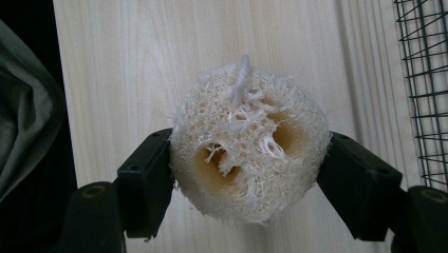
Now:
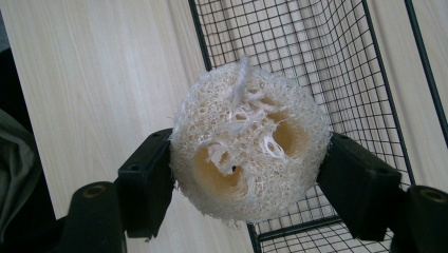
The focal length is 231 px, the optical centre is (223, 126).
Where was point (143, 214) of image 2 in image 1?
on the gripper
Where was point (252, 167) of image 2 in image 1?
moved
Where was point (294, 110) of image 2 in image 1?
moved
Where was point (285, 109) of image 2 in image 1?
moved
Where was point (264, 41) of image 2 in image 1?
out of view
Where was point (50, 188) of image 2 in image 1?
[76, 147]
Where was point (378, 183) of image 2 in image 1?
on the gripper
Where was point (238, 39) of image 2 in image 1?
out of view
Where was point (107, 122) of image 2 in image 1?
[184, 48]
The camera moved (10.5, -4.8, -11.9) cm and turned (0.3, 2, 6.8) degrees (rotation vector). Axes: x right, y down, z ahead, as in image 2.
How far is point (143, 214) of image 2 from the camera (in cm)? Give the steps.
Match in image 1: it moves with the camera, so can't triangulate
Depth ≈ 6.8 cm
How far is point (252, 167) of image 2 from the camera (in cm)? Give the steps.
Match in image 1: it moved, so can't triangulate
Depth ≈ 7.2 cm
